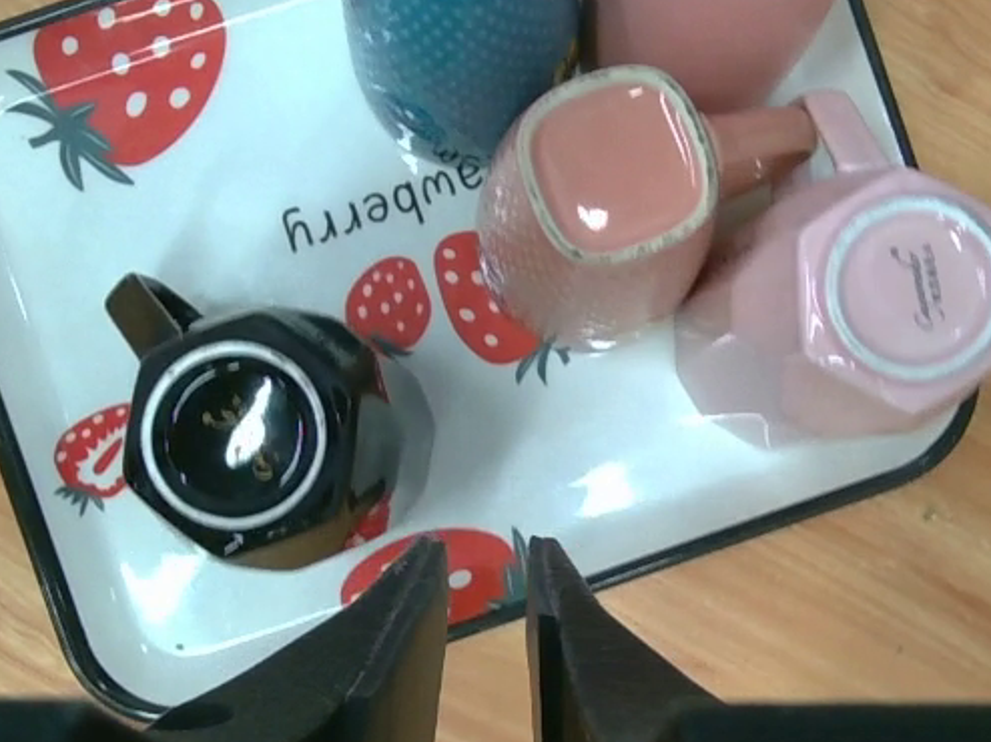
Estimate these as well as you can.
Question: If a vertical line swept across the image from right to left, which would it hit last: the blue dotted cup or the black mug?
Answer: The black mug.

Question: If a strip of tape covers one side edge of the picture far enough to hide the blue dotted cup but not the black mug, which edge is it on: left or right?
Answer: Right.

